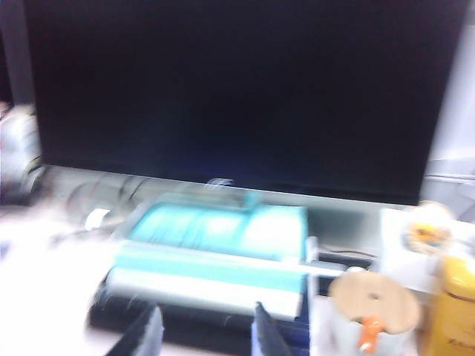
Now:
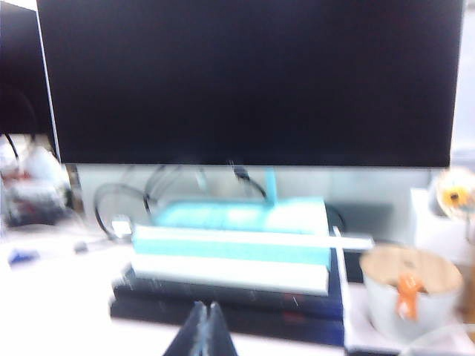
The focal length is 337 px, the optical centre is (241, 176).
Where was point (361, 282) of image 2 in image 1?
[330, 293]
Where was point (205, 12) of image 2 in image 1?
[192, 27]
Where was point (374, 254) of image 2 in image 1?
[344, 285]
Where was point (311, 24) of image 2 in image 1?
[304, 53]
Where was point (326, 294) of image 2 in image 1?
[295, 320]
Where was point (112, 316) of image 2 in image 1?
[90, 326]
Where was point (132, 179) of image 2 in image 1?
hidden
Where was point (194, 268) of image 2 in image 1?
[171, 287]
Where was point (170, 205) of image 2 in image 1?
[150, 208]
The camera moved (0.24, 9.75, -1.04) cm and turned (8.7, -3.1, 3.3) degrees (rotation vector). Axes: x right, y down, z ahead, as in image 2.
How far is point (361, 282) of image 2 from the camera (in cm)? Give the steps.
Same point in image 1: (330, 293)
Lens distortion: small
Without the rotation = (330, 293) rotated by (-8.7, 3.1, -3.3) degrees = (365, 350)
Disparity in y = 350 − 282 = 68 px
Pixels from centre = 350 − 176 = 174 px
Depth = (focal length × move down − pixels from centre × move ahead) ÷ disparity = (337 × 9.75 − 174 × (-1.04)) ÷ 68 = (3285.75 − (-180.96)) ÷ 68 = 3466.71 ÷ 68 = 51.0 cm
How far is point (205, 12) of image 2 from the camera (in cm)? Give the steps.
Same point in image 1: (192, 27)
Lens distortion: small
Without the rotation = (192, 27) rotated by (-8.7, 3.1, -3.3) degrees = (206, 88)
Disparity in y = 88 − 12 = 76 px
Pixels from centre = 88 − 176 = -88 px
Depth = (focal length × move down − pixels from centre × move ahead) ÷ disparity = (337 × 9.75 − (-88) × (-1.04)) ÷ 76 = (3285.75 − 91.52) ÷ 76 = 3194.23 ÷ 76 = 42.0 cm
